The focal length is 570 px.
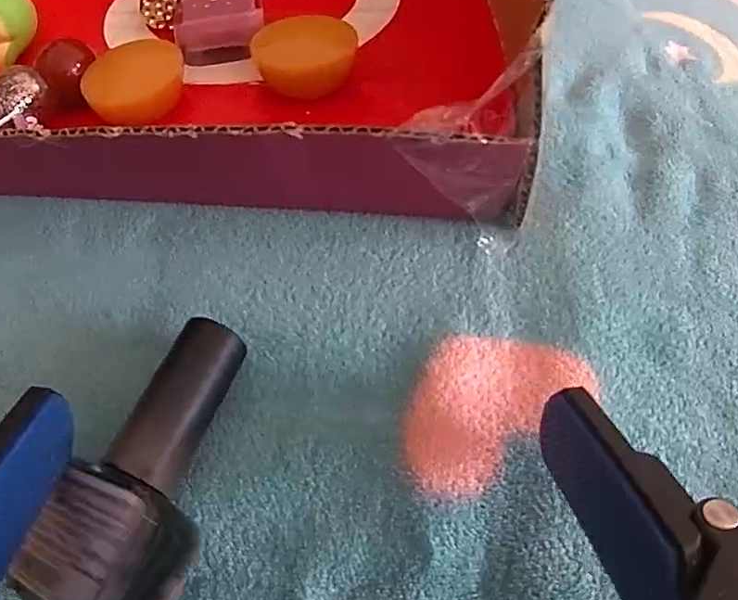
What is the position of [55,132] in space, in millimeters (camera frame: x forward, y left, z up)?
(123, 79, 41)

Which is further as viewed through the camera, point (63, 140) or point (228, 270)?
point (228, 270)

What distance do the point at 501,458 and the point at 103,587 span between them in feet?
0.286

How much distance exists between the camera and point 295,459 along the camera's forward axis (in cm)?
12.4

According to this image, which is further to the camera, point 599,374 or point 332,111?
point 332,111

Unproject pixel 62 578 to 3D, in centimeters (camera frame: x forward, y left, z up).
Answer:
(8.6, 5.4, -5.4)

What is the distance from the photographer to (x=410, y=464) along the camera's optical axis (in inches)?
4.89

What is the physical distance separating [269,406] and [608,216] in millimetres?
114

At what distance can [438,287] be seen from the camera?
15.1cm

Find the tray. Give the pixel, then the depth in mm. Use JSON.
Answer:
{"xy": [137, 167], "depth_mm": 140}

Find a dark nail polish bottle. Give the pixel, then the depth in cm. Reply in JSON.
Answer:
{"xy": [128, 491], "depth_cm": 9.7}

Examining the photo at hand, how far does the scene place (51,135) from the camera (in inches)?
4.83

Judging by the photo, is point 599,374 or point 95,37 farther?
point 95,37

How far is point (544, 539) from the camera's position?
114 millimetres

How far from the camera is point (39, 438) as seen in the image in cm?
8.9

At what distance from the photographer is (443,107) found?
0.574 ft

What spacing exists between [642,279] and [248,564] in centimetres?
12.6

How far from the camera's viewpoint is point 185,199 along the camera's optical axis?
6.36 inches

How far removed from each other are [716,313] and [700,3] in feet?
0.720
